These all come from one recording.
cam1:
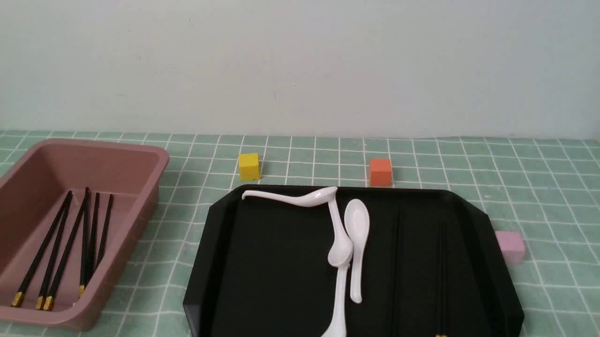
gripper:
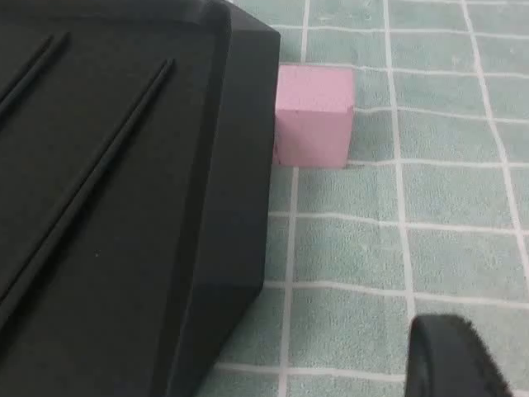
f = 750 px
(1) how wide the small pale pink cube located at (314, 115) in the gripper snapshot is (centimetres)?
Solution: Approx. 3.3 cm
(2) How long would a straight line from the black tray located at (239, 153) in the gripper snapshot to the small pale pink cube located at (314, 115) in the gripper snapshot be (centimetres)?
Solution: Approx. 4.1 cm
